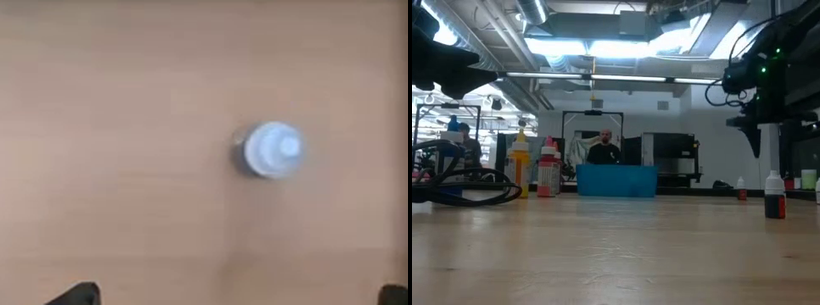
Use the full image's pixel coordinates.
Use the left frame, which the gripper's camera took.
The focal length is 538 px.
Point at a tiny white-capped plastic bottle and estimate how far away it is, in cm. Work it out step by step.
Pixel: (271, 150)
Endpoints: (269, 122), (269, 177)
Size in pixels = 177 − 122 = 55 px
Actual size ≈ 1.8 cm
Depth = focal length × actual size / size in pixels = 538 × 1.8 / 55 = 17.6 cm
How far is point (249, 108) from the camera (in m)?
0.199
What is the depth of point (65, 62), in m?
0.191
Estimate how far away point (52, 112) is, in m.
0.193
